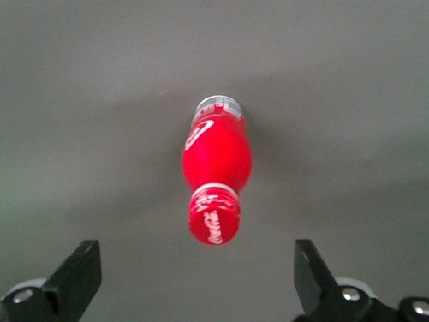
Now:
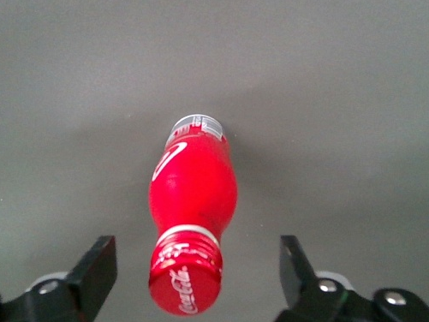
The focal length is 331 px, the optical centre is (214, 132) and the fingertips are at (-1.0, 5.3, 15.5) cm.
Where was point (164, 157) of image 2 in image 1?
[195, 131]
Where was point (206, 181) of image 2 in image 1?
[229, 152]
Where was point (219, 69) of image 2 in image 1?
[240, 57]
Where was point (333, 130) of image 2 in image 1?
[338, 115]
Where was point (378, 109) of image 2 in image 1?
[380, 98]
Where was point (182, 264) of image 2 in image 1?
[213, 208]
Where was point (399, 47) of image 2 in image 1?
[403, 44]
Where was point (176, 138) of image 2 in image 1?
[203, 116]
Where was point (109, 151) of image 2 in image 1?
[142, 123]
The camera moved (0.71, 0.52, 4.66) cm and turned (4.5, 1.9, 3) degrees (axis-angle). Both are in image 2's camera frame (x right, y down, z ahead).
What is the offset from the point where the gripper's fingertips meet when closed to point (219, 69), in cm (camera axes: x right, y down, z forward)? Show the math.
Match in image 1: (240, 57)
Lens distortion: small
Without the rotation = (240, 57) rotated by (-4.5, -1.9, -3) degrees = (225, 83)
Shift in y = 83 - 69 = 14 px
Pixels from centre = 83 - 132 = -49 px
Depth = (focal length · move down - pixels from centre · move ahead) / shift = (331 · 0.52 - (-49) · 4.66) / 14 = (172.12 - (-228.34)) / 14 = 400.46 / 14 = 28.6 cm
Right of the camera = (x - centre x) · depth / focal length = (219 - 214) · 28.6 / 331 = 0.4 cm
Down from the camera = (y - centre y) · depth / focal length = (69 - 132) · 28.6 / 331 = -5.4 cm
From the fingertips = (right, down, depth) - fingertips = (0.4, -5.4, 28.6) - (-1.0, 5.3, 15.5) = (1.4, -10.7, 13.1) cm
Would the fingertips close on that exact spot? no
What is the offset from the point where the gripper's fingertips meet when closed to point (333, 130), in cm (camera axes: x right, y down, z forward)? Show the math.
Match in image 1: (338, 115)
Lens distortion: small
Without the rotation = (338, 115) rotated by (-4.5, -1.9, -3) degrees = (325, 135)
Shift in x = 325 - 333 = -8 px, too small to triangulate
Depth ≈ 30.8 cm
Right of the camera = (x - centre x) · depth / focal length = (333 - 214) · 30.8 / 331 = 11.1 cm
Down from the camera = (y - centre y) · depth / focal length = (130 - 132) · 30.8 / 331 = -0.2 cm
From the fingertips = (right, down, depth) - fingertips = (11.1, -0.2, 30.8) - (-1.0, 5.3, 15.5) = (12.1, -5.5, 15.3) cm
Would the fingertips close on that exact spot? no
